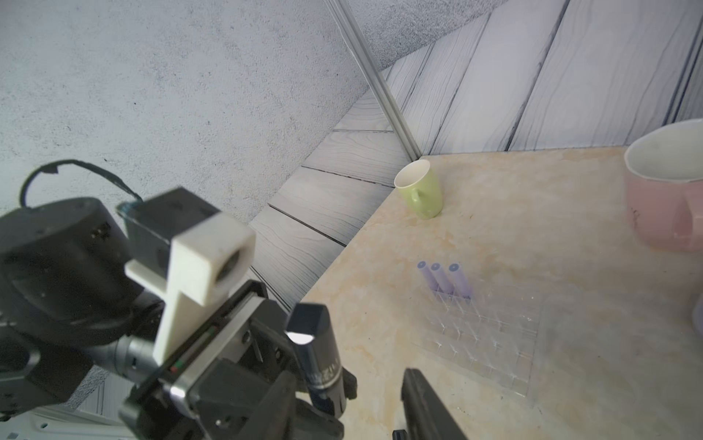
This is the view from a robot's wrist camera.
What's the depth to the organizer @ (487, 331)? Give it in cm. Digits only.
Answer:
33.1
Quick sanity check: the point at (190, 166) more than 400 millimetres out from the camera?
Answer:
Yep.
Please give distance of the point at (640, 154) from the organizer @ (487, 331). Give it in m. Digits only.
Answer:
0.243
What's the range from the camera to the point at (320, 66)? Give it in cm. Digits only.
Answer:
59.6
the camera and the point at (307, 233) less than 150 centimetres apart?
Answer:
Yep.
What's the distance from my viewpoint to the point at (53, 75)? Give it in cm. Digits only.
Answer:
38.8
